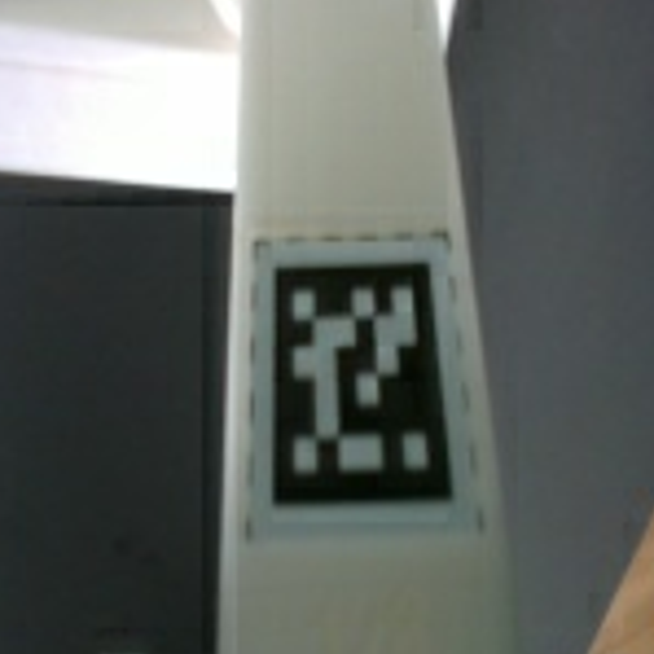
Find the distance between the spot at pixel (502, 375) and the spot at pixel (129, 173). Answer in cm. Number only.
17.6
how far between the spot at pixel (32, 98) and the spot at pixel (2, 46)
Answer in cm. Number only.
1.0
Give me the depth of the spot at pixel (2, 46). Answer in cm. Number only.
17.0
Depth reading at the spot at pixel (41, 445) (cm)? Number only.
28.2
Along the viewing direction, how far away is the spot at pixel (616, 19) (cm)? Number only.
23.0
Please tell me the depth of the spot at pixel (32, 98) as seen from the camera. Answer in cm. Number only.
17.7
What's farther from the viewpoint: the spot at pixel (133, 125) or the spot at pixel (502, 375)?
spot at pixel (502, 375)
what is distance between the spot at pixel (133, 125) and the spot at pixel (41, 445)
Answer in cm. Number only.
13.1
